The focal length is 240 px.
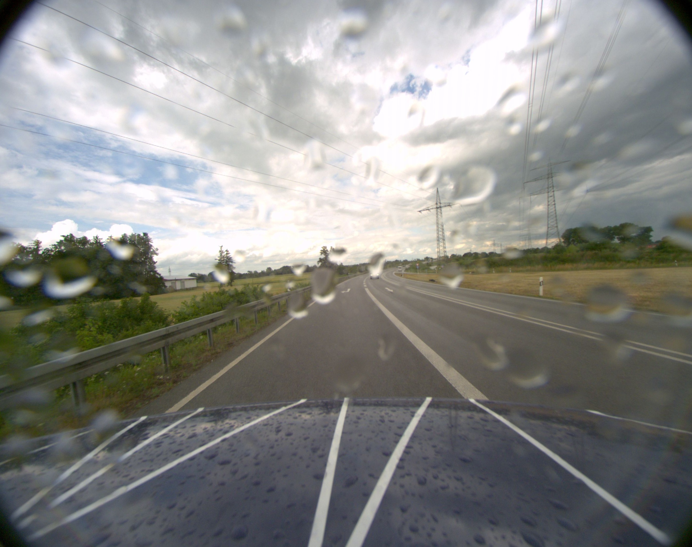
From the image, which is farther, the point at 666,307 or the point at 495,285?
the point at 495,285

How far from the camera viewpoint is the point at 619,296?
1210 cm

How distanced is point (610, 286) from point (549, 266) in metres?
51.5

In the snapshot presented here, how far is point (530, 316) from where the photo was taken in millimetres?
8226

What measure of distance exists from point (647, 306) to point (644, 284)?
11.3m

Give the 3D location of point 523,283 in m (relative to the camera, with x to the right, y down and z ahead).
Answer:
(16.24, 0.68, 22.44)

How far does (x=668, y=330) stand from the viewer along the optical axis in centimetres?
606

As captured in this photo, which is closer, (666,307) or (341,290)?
(666,307)

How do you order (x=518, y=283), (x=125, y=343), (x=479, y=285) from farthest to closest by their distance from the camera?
(x=479, y=285), (x=518, y=283), (x=125, y=343)

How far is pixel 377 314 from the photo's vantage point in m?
9.60

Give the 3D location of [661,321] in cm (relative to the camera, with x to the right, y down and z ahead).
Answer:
(891, 128, 690)

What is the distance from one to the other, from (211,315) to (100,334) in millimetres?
3247

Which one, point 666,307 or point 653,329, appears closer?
point 653,329

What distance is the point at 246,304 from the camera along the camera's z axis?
11.1 metres

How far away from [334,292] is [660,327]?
16.9m

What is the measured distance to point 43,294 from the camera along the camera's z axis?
3117 inches

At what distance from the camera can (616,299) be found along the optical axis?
11.5 m

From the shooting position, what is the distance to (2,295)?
78.1 m

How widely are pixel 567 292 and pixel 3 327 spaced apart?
6567cm

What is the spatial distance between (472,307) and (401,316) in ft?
13.4

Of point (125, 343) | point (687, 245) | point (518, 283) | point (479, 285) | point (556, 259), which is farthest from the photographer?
point (687, 245)

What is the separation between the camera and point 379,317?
8832mm

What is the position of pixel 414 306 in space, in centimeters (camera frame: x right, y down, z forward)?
(317, 143, 1141)
